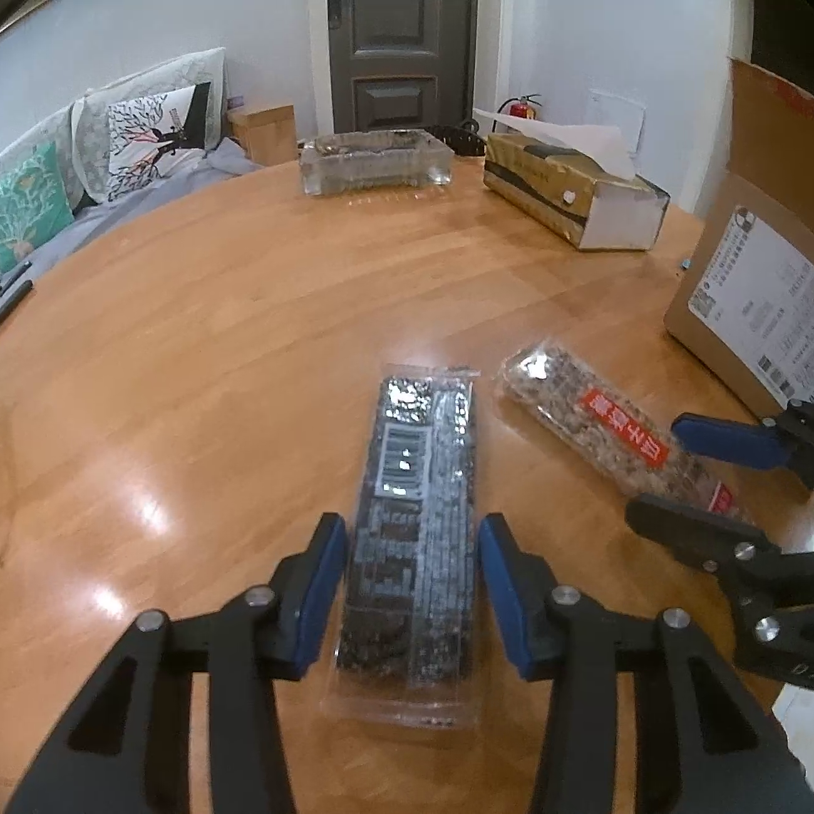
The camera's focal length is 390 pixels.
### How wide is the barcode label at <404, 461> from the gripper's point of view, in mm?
roughly 17 mm

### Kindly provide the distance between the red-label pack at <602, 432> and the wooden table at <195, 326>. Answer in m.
roughly 0.228 m

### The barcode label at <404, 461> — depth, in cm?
roughly 13.7 cm

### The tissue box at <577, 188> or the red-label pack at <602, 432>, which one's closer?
the red-label pack

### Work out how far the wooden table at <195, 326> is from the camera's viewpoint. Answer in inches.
roughly 8.0 in

